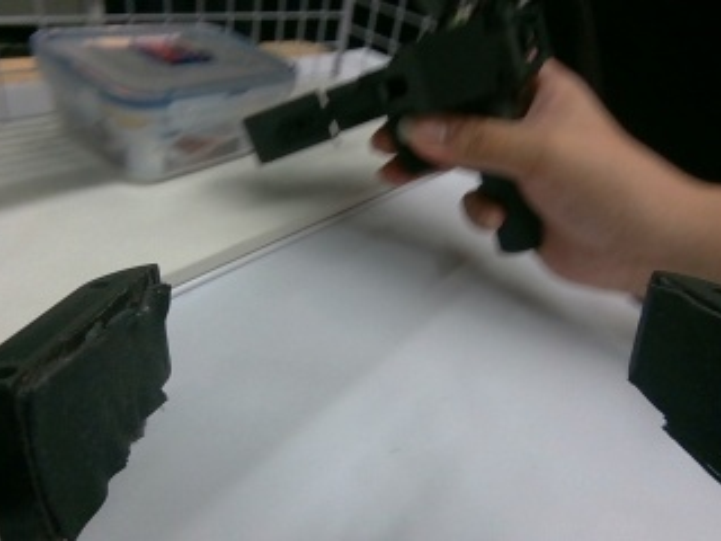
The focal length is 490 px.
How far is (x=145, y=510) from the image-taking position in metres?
0.146

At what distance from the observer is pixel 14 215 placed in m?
0.211

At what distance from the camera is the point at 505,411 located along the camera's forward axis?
0.211 metres

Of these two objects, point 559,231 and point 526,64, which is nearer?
point 526,64

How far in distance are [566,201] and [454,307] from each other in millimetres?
79

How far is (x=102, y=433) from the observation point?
6.9 cm

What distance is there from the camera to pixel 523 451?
0.198 meters

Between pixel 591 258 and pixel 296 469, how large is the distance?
16.4cm

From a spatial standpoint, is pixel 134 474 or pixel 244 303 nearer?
pixel 134 474

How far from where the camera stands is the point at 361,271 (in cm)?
26.6

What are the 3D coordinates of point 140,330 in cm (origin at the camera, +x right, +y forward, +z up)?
(-3.5, 7.8, -1.0)

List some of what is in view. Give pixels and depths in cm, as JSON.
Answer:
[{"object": "box", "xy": [156, 91], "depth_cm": 22.6}]

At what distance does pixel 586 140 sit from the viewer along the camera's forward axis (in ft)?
0.682

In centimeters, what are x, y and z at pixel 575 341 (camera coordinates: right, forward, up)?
(11.5, 26.2, -3.8)

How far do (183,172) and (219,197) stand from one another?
2.9 centimetres

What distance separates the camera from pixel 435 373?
0.721ft

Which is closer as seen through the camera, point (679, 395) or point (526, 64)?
point (679, 395)

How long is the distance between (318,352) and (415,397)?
0.149ft
